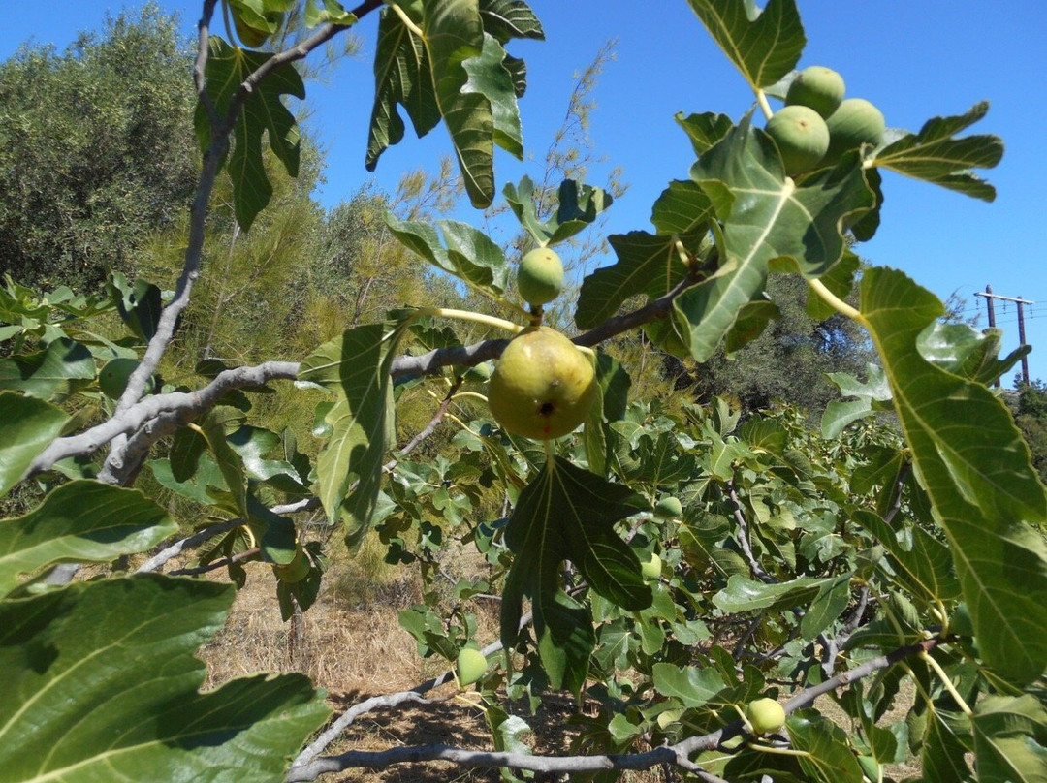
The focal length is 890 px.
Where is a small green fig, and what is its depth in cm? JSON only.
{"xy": [799, 138], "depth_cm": 39.5}
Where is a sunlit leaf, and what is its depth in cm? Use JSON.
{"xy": [761, 230], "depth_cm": 35.3}
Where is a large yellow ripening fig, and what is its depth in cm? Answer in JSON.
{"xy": [541, 386], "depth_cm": 40.3}
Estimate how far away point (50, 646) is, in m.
0.289
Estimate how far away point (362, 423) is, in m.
0.456
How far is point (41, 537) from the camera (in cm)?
31.5
